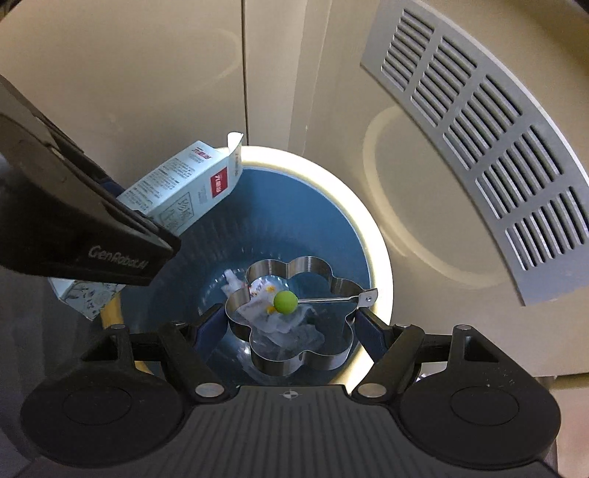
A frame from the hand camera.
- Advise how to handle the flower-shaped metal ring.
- Grip its thin rim gently to avoid bending it.
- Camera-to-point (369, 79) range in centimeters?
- It's 20.4 centimeters away.
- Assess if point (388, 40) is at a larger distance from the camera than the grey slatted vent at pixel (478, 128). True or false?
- true
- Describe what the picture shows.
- A black gripper is poised above a round blue container with a pale rim, holding crumpled whitish plastic, with a flower-shaped metal ring with a green knob and a light blue and white box over it, beside beige panels and a grey slatted vent.
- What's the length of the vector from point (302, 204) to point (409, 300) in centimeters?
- I get 16.5 centimeters.
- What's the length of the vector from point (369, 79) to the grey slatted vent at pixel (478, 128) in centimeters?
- roughly 11.3 centimeters
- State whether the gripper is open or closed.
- The gripper is open, with a wide gap between its two jaws.
